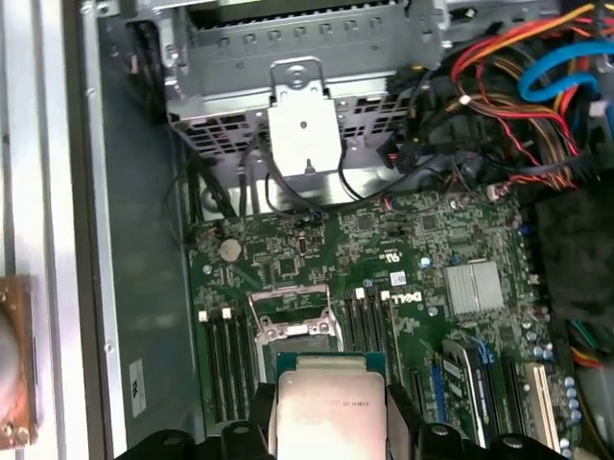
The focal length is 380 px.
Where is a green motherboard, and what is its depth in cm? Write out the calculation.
Location: (425, 283)
Edge pixels: (196, 347), (548, 315)
Span in pixels = √((548 - 196)² + (347 - 315)²) = 353 px
True span ≈ 30.6 cm
Depth = focal length · true span / span in pixels = 380 · 30.6 / 353 = 32.9 cm
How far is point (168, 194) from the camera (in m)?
0.315
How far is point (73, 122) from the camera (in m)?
0.203
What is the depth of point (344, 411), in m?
0.145
